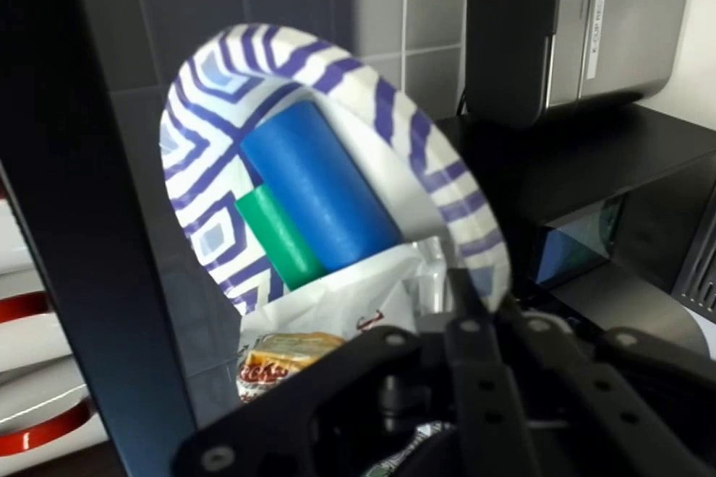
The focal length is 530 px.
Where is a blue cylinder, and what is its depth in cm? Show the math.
Location: (319, 183)
Endpoints: (286, 213), (357, 166)
Size in pixels = √((357 - 286)² + (213 - 166)²) = 85 px
Real size ≈ 3.2 cm
Depth = focal length × real size / size in pixels = 530 × 3.2 / 85 = 20.0 cm
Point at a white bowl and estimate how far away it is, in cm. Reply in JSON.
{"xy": [432, 158], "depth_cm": 13.1}
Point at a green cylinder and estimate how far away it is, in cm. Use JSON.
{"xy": [278, 238], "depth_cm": 21.4}
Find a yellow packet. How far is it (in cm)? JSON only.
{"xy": [291, 354], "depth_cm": 18.7}
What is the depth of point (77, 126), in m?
0.22
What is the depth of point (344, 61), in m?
0.13
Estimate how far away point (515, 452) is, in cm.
7.7
